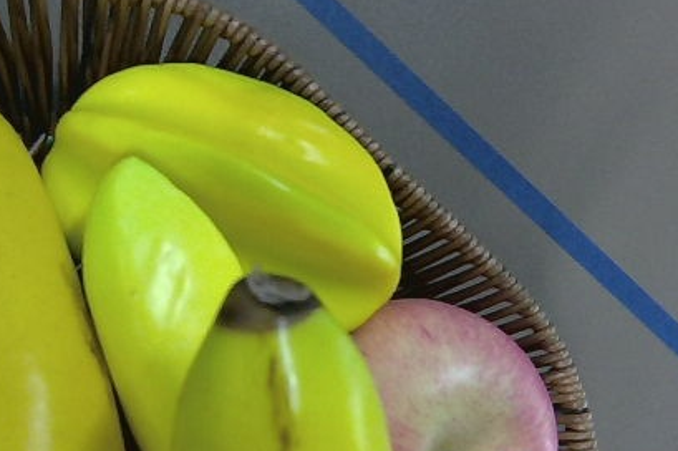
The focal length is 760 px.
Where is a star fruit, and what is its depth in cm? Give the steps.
Position in the image: (226, 176)
Edges: (62, 121), (402, 239)
Apparent size = √((402 - 62)² + (239 - 121)²) = 360 px
True size ≈ 9.7 cm
Distance from the camera = focal length × true size / apparent size = 760 × 9.7 / 360 = 20.5 cm
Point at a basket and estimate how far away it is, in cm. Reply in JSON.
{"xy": [125, 0], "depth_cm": 21.9}
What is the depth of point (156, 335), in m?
0.16
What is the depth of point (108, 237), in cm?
17.2
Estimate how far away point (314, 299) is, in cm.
10.3
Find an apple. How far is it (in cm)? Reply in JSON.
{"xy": [463, 440], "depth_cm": 20.5}
